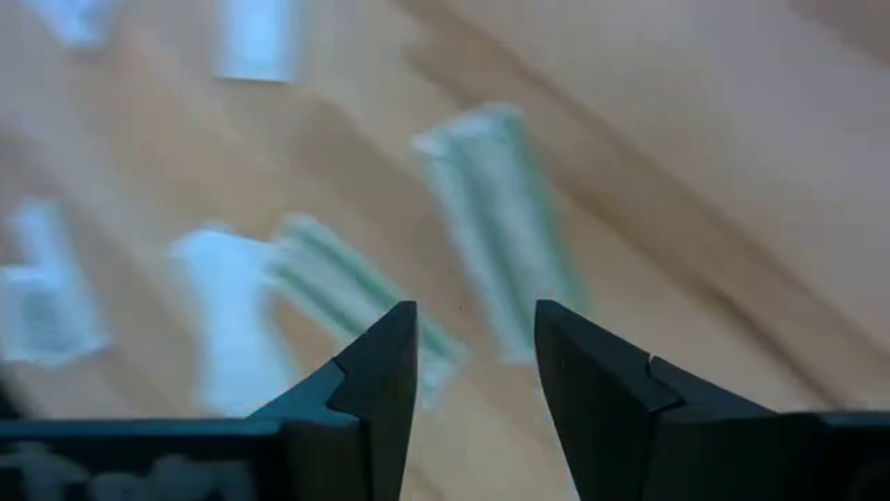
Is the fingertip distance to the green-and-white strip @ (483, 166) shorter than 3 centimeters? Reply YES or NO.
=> NO.
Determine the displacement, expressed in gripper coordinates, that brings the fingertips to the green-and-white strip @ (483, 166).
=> Right by 0.4 centimeters / up by 2.6 centimeters / forward by 6.6 centimeters.
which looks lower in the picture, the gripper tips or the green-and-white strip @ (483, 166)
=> The gripper tips.
